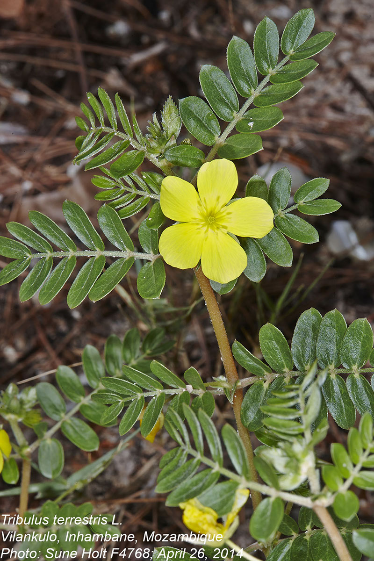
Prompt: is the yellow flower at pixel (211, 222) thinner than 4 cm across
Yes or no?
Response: Yes.

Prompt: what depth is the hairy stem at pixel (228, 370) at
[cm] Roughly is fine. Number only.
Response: 14

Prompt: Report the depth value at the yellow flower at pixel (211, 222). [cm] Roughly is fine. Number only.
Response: 13

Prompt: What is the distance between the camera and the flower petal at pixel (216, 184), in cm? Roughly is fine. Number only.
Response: 13

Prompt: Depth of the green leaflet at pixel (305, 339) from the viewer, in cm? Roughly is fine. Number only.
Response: 14

